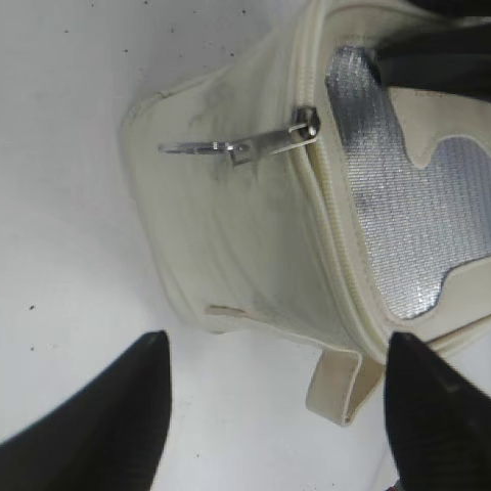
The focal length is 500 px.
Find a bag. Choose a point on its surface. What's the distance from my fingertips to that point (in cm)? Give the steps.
Where the fingertips would meet: pixel (278, 377), depth ≈ 12.0 cm
Bag: pixel (343, 212), depth ≈ 15.8 cm
Forward = object depth − fingertip depth = 15.8 − 12.0 = 3.8 cm
Right of the fingertips ≈ 2.1 cm
Down from the fingertips ≈ -4.0 cm
Distance = √(forward² + right² + down²) = √(3.8² + 2.1² + (-4.0)²) = 5.9 cm
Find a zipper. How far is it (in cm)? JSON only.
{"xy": [244, 150], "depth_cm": 16.6}
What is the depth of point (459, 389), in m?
0.090
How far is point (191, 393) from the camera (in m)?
0.285
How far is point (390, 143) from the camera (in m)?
0.182
